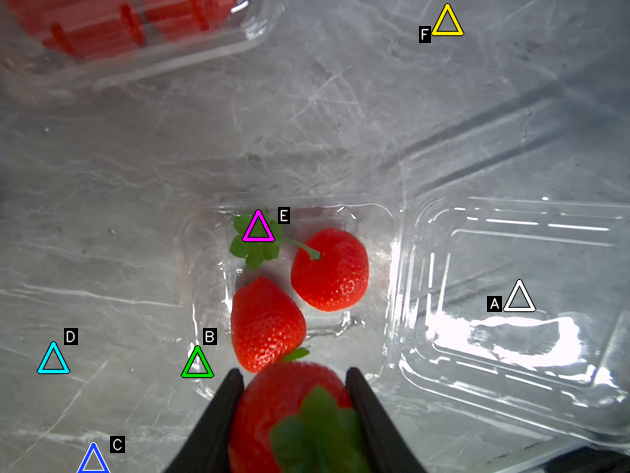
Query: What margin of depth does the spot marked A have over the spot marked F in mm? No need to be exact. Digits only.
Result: 54
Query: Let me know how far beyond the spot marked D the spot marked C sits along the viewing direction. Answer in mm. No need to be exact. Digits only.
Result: 25
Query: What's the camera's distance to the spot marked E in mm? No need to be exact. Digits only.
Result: 143
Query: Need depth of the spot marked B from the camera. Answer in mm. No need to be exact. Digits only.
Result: 162
